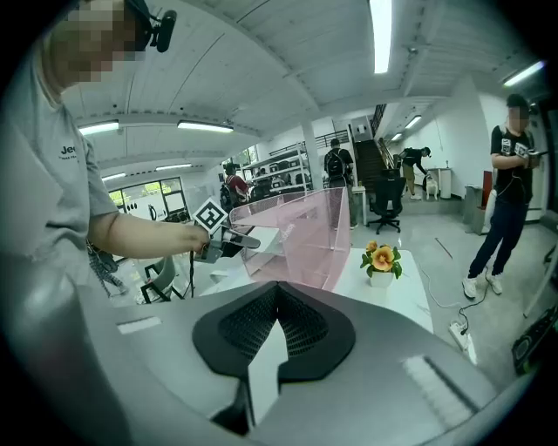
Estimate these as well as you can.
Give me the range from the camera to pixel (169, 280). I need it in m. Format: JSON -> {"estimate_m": 0.90}
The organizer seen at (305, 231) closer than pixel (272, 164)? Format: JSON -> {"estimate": true}
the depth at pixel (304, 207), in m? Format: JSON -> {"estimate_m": 0.39}
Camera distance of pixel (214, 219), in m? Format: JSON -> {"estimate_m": 0.30}
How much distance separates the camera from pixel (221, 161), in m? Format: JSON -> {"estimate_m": 5.13}
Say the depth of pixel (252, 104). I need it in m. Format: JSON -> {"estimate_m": 2.24}
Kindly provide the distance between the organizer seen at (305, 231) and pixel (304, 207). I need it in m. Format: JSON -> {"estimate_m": 0.07}
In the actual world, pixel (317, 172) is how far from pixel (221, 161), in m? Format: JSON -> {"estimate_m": 4.14}
